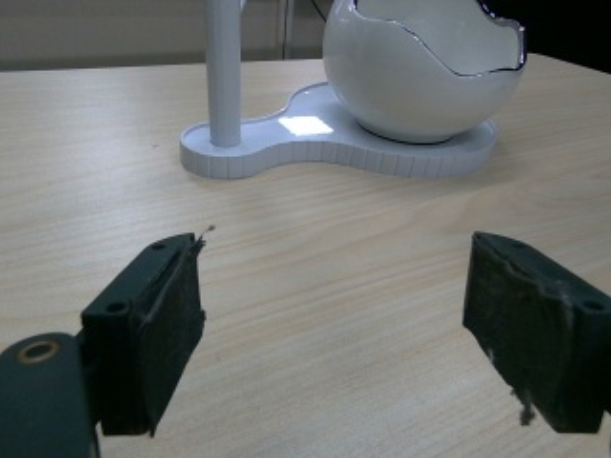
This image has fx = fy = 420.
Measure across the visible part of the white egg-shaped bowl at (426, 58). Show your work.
True span ≈ 12.0 cm
Edges: (327, 71), (522, 71)
Span in pixels = 522 − 327 = 195 px
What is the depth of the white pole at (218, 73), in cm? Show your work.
True span ≈ 1.9 cm
Edges: (207, 73), (239, 73)
Span in pixels = 239 − 207 = 32 px
Distance from the camera = focal length × true span / span in pixels = 420 × 1.9 / 32 = 24.9 cm
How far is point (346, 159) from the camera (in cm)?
28.8
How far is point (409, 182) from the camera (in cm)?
28.1
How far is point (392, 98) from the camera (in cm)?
25.4
